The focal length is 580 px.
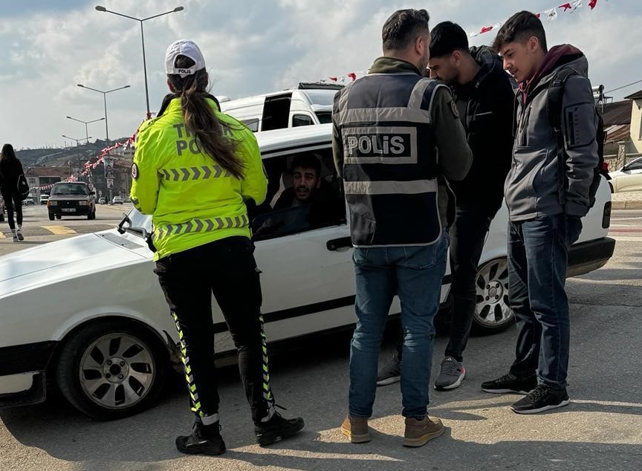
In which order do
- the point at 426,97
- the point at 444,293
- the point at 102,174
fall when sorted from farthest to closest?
the point at 102,174
the point at 444,293
the point at 426,97

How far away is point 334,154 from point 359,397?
1252 mm

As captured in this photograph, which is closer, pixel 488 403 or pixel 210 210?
pixel 210 210

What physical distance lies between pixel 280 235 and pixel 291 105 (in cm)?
579

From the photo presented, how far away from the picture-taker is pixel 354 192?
2859 mm

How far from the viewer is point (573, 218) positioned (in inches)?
122

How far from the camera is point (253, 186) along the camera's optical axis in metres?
3.03

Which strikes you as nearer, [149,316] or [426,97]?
[426,97]

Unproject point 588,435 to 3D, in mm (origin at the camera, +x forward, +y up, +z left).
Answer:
(2900, -966, -1295)

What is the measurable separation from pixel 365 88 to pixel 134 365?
7.15 ft

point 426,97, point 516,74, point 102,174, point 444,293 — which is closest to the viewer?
point 426,97

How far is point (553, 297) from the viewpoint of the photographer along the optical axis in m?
3.16

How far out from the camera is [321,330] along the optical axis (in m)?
3.95

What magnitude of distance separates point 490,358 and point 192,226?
7.87 ft

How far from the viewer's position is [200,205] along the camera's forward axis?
2.84 meters

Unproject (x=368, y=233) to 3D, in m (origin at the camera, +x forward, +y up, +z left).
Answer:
(2.82, 0.01, -0.23)

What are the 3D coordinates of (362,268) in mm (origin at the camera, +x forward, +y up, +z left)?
(2922, -163, -206)

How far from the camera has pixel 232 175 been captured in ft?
9.52

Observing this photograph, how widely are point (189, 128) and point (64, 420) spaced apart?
6.80 ft

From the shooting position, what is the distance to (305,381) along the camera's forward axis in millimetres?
3907

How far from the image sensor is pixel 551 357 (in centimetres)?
320

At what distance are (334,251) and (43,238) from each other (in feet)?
31.0

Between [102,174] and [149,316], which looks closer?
[149,316]
